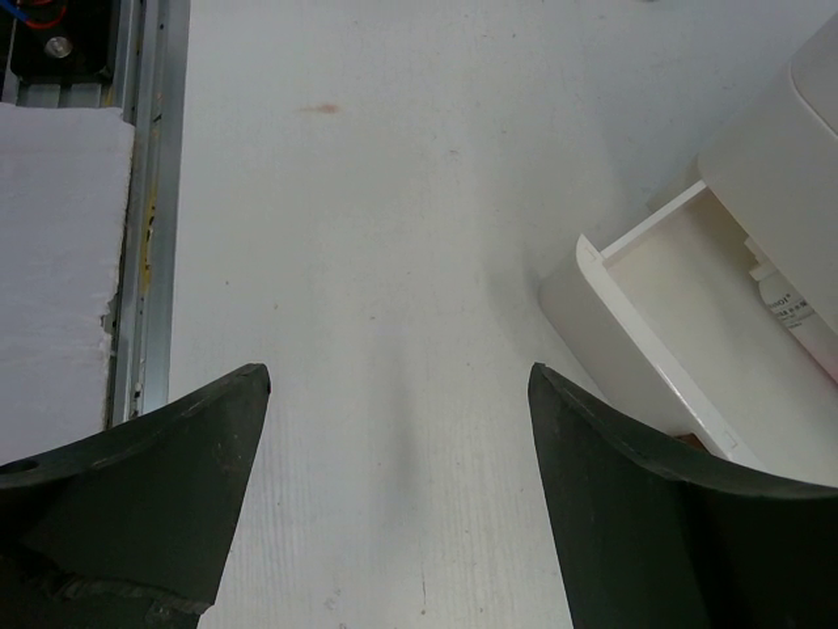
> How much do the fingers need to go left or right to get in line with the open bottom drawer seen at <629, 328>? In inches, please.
right by 4.8
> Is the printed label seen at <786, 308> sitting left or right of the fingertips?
right
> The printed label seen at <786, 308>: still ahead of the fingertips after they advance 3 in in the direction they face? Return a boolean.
True
